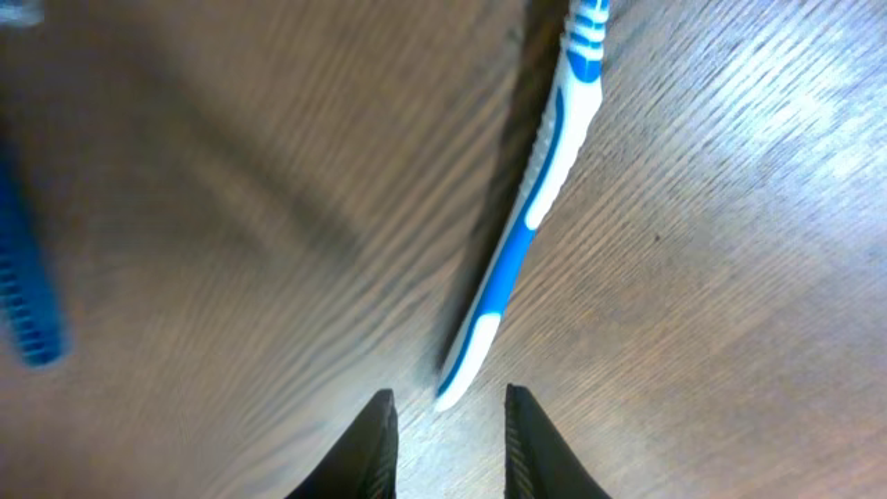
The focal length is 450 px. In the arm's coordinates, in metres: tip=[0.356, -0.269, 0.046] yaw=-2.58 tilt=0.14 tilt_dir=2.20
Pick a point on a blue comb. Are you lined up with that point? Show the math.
Blue comb: pixel (29, 302)
Where the gripper would land: (438, 273)
Gap right in the picture ≈ -0.123 m
Gap up in the picture ≈ -0.005 m
Picture right, in the arm's axes = (cos(yaw), sin(yaw)) = (cos(-2.58), sin(-2.58)) = (-0.846, -0.533)
Picture up, in the arm's axes = (-sin(yaw), cos(yaw)) = (0.533, -0.846)
Move = gap right × picture right + gap up × picture up = -0.123 × (-0.846, -0.533) + (-0.005) × (0.533, -0.846) = (0.101, 0.070) m
Goal = tip + move = (0.356, -0.269) + (0.101, 0.070) = (0.457, -0.199) m
Distance to move = √(0.101² + 0.070²) = 0.123 m
Lined up (within 0.02 m)? 0.123 ≥ 0.02, so no
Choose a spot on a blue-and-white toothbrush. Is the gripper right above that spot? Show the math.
Blue-and-white toothbrush: pixel (574, 99)
Where the gripper would land: (438, 273)
Gap right in the picture ≈ 0.030 m
Gap up in the picture ≈ 0.055 m
Picture right, in the arm's axes = (cos(yaw), sin(yaw)) = (cos(-2.58), sin(-2.58)) = (-0.846, -0.533)
Picture up, in the arm's axes = (-sin(yaw), cos(yaw)) = (0.533, -0.846)
Move = gap right × picture right + gap up × picture up = 0.030 × (-0.846, -0.533) + 0.055 × (0.533, -0.846) = (0.004, -0.063) m
Goal = tip + move = (0.356, -0.269) + (0.004, -0.063) = (0.360, -0.332) m
Distance to move = √(0.004² + (-0.063)²) = 0.063 m
Lined up (within 0.02 m)? 0.063 ≥ 0.02, so no
